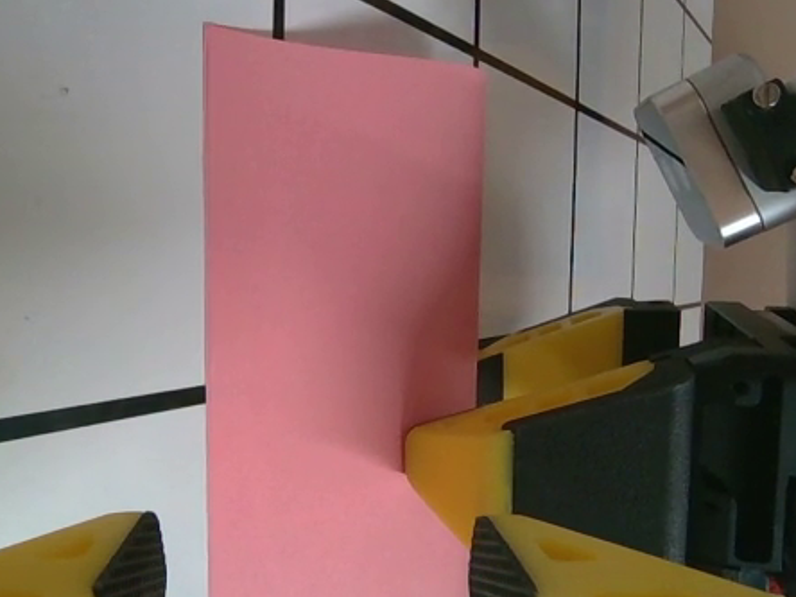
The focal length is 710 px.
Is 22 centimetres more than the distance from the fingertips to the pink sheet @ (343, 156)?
Yes
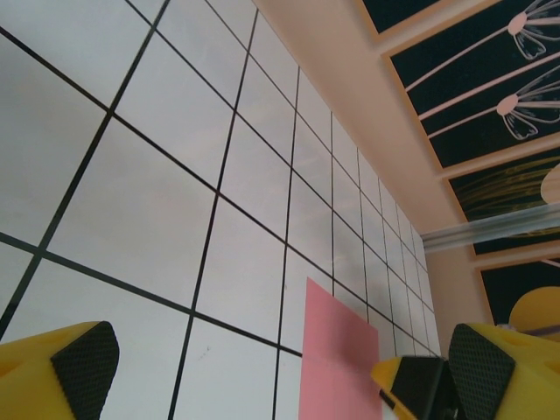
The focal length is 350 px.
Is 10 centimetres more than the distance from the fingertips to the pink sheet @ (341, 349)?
No
